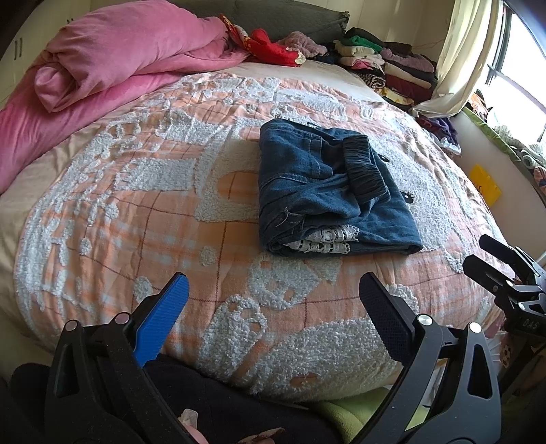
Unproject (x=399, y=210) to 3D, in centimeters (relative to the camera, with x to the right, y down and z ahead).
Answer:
(15.8, -0.9, 22.8)

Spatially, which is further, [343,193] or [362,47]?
[362,47]

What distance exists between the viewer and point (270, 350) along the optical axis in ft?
0.50

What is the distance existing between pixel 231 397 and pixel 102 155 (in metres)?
0.37

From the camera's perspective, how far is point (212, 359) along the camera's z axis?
147 millimetres

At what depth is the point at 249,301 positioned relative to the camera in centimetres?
16.8

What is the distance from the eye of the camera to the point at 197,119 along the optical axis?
31.8cm

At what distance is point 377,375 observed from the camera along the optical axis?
0.522 feet

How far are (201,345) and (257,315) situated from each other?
0.06 m

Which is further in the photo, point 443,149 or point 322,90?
point 443,149

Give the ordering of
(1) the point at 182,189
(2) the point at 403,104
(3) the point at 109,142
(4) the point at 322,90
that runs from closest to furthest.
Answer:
(1) the point at 182,189 → (3) the point at 109,142 → (4) the point at 322,90 → (2) the point at 403,104

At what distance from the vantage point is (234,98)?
39.4 centimetres

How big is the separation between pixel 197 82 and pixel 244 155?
424 mm

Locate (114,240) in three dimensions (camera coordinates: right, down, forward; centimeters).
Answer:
(-15.7, 2.2, 16.5)

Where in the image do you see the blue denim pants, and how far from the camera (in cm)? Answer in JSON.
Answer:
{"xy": [324, 188], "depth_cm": 17.9}

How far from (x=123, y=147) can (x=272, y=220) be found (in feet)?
0.92

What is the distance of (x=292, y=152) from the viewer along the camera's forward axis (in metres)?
0.20

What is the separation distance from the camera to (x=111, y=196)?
19.2 cm
